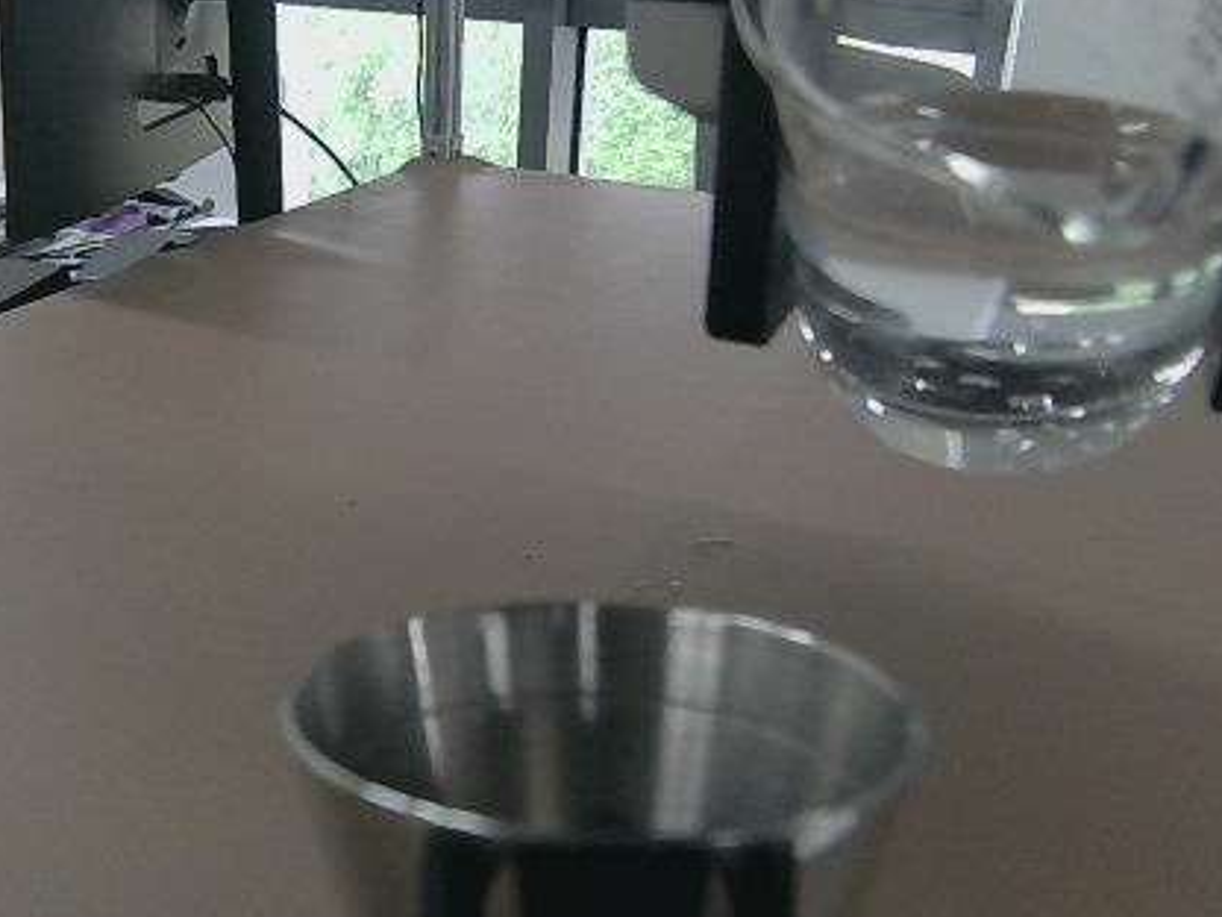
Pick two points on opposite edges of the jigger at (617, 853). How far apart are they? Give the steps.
Real size: about 3.8 cm
Edge pixels: (330, 853), (873, 853)
Apparent size = 873 - 330 = 543 px
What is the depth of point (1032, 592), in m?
0.591
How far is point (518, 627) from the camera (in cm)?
11.2
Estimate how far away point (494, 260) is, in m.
1.076
